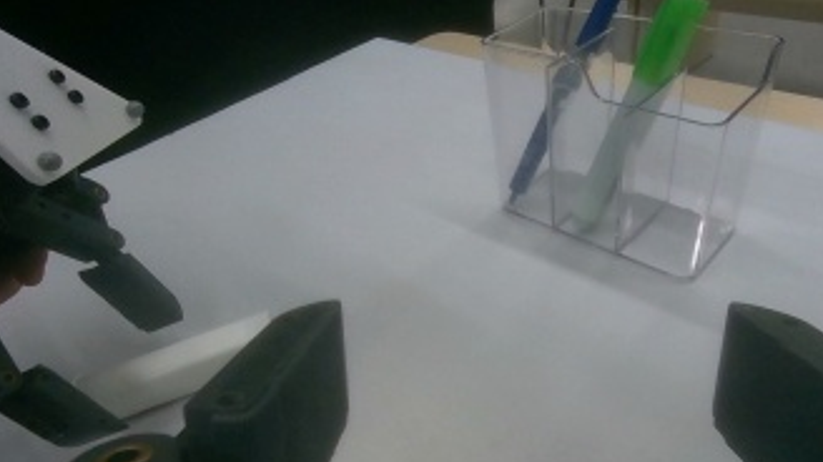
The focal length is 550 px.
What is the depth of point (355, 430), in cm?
23.5
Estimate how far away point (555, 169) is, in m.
0.287
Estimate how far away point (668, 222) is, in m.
0.260
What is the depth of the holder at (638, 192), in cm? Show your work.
Actual size ≈ 13.3 cm
Edge pixels: (489, 94), (749, 162)
Size in the image = sqrt((749 - 489)^2 + (162 - 94)^2) = 269 px
Depth = focal length * actual size / size in the image = 550 * 13.3 / 269 = 27.2 cm
